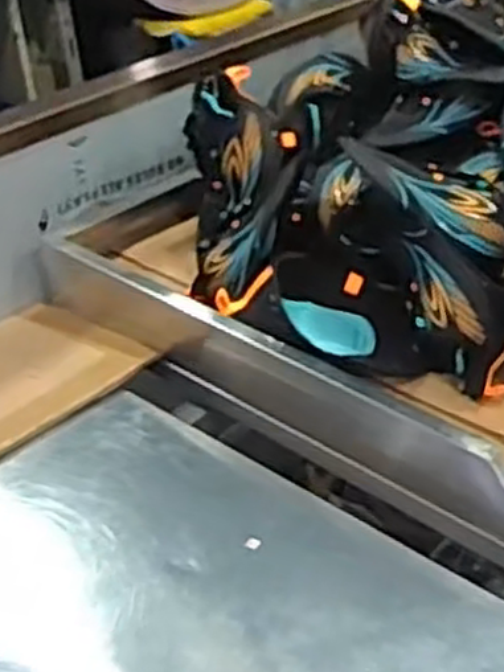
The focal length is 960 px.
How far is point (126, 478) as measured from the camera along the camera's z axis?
0.858 m

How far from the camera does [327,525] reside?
2.549 ft

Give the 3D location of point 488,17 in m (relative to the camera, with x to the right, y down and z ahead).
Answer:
(0.263, -0.349, 1.097)

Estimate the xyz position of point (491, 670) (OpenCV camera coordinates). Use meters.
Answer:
(0.168, 0.234, 0.648)

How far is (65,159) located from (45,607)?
1.844 feet

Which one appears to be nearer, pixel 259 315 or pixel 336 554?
pixel 336 554

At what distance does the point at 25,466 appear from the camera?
0.863m

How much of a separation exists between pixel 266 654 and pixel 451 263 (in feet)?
1.240

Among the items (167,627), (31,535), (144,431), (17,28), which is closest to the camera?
(167,627)

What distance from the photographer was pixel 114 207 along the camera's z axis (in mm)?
1177

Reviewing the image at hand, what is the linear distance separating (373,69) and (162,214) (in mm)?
310

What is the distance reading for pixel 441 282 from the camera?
0.850 metres

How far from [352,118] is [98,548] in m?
0.637

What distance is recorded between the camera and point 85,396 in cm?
94.0

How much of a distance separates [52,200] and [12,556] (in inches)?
18.81

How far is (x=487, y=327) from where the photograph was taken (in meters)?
0.843

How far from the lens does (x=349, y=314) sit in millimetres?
955

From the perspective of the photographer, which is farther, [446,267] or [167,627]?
[446,267]

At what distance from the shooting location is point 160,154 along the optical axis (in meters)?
1.221

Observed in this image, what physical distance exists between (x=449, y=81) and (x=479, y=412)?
38.6cm

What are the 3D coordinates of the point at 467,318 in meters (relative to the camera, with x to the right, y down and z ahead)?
(0.188, -0.015, 0.836)

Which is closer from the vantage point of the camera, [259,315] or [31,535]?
[31,535]

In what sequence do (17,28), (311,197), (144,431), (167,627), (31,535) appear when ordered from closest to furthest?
1. (167,627)
2. (31,535)
3. (144,431)
4. (311,197)
5. (17,28)
